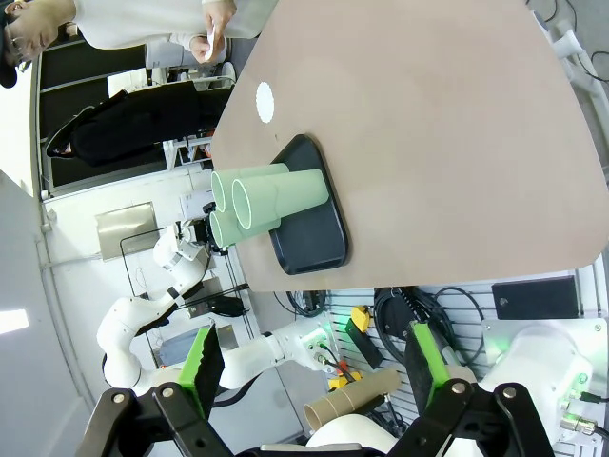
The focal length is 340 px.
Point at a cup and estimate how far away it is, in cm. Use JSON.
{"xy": [263, 199], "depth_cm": 54.6}
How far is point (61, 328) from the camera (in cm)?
328.7
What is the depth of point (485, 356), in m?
0.555
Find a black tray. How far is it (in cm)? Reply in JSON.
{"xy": [309, 240], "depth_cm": 73.3}
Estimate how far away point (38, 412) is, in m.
1.997
